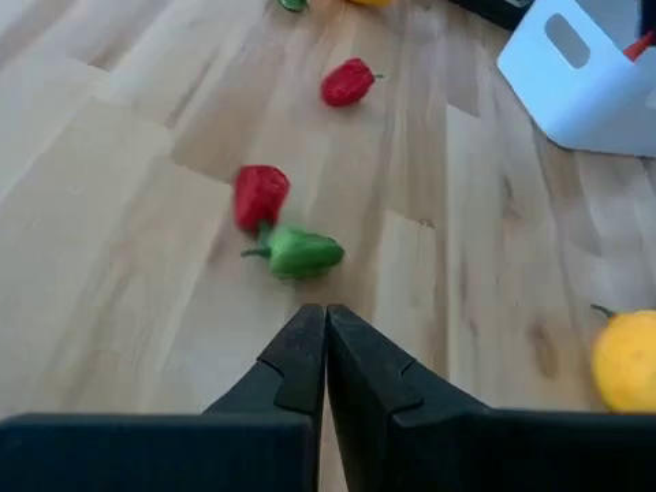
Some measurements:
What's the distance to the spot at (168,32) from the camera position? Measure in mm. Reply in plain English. In camera coordinates, the spot at (168,32) has a depth of 282 millimeters.
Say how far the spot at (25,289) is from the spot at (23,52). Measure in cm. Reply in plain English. The straight-line distance between the spot at (25,289) and the spot at (23,52) is 14.4 centimeters.
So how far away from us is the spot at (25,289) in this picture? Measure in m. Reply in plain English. In this image, the depth of the spot at (25,289) is roughly 0.163 meters.
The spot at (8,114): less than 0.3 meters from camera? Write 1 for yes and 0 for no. 1
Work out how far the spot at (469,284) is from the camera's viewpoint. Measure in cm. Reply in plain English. The spot at (469,284) is at a depth of 26.7 centimeters.
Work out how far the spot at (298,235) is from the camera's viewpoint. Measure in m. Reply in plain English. The spot at (298,235) appears at a camera distance of 0.207 meters.
